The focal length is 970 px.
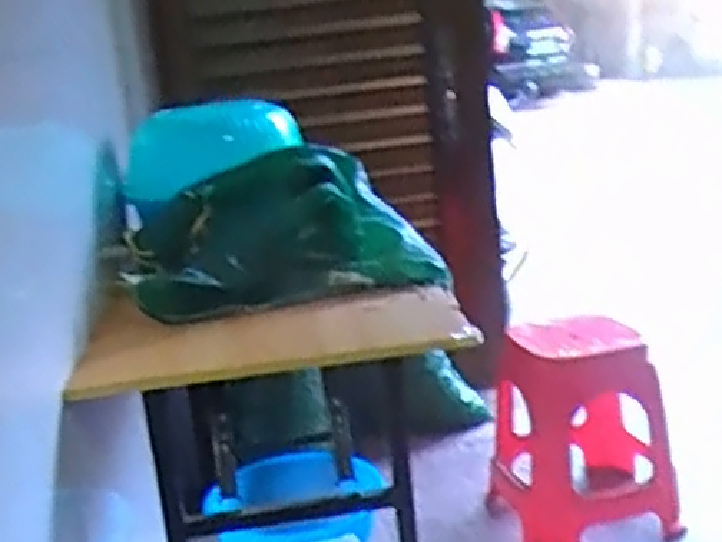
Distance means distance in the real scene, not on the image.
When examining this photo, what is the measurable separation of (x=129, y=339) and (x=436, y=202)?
1430mm

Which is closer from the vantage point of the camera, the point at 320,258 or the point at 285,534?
the point at 320,258

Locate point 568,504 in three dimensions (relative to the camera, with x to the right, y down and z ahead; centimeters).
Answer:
(47.9, 53.9, 224.9)

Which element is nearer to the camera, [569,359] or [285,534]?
[285,534]

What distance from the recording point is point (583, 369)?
2.251m

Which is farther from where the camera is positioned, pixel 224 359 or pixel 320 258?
pixel 320 258

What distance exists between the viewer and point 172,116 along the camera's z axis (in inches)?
78.64

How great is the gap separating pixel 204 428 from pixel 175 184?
0.789 m

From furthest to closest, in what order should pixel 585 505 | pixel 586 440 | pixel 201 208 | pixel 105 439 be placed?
1. pixel 586 440
2. pixel 585 505
3. pixel 105 439
4. pixel 201 208

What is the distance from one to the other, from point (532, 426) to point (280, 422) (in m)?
0.981

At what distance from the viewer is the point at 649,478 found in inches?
89.36

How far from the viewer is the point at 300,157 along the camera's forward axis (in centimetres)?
180.1

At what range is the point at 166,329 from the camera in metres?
1.731

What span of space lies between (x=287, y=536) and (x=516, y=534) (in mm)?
580

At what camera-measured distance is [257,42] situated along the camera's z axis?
2.822 m

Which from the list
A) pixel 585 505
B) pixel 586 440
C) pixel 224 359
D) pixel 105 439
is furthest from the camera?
pixel 586 440

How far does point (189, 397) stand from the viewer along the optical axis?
1.440 metres

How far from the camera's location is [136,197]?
2.112 metres

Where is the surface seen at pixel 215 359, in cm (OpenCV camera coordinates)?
(-23.3, 14.1, 154.9)

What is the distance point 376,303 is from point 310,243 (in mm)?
260

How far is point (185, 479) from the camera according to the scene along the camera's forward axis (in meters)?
1.578

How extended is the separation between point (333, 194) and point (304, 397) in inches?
13.90

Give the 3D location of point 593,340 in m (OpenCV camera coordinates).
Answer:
(0.533, 0.159, 2.225)
